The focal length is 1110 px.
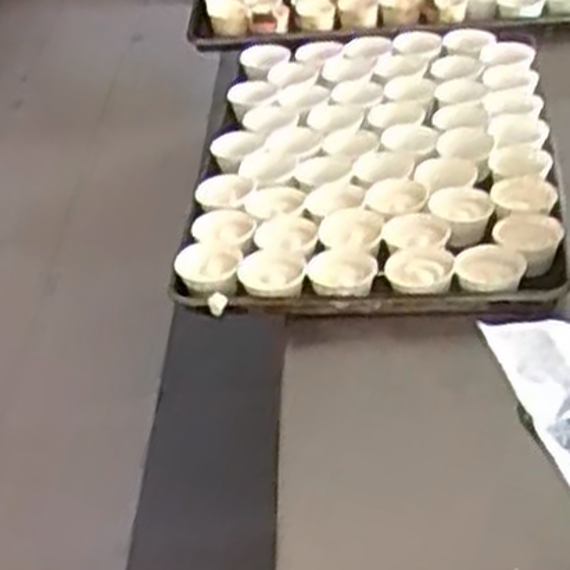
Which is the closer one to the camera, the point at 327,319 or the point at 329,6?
the point at 327,319

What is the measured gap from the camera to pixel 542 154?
1259mm

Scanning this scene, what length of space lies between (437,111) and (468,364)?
0.43 meters

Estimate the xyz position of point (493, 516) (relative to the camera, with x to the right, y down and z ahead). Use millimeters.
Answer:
(196, 218, 1031)

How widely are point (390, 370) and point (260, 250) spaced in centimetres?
18.6

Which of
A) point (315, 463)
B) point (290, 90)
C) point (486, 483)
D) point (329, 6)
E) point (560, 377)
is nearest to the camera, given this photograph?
point (560, 377)

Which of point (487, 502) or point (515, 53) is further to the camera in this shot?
point (515, 53)

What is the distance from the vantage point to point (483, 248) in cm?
112.3

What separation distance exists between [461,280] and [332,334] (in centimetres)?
13.7

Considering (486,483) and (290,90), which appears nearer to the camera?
(486,483)

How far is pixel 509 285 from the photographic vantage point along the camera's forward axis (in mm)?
1082

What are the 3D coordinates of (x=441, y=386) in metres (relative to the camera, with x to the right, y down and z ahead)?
(0.147, 0.095, 1.032)

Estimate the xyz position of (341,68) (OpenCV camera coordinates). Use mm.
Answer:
(76, -288, 1501)

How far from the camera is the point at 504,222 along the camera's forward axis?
3.793 ft

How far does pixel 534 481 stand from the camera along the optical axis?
994 mm

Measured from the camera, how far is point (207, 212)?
1.23 m

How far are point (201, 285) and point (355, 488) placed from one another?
26.0 cm

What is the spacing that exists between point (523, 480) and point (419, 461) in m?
0.11

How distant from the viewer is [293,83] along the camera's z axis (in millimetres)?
1462

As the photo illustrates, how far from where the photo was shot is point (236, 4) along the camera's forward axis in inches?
65.81

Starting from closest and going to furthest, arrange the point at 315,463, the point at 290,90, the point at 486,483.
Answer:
the point at 486,483 → the point at 315,463 → the point at 290,90

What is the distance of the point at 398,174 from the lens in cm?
127.2

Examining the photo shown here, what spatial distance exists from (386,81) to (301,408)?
51.1cm
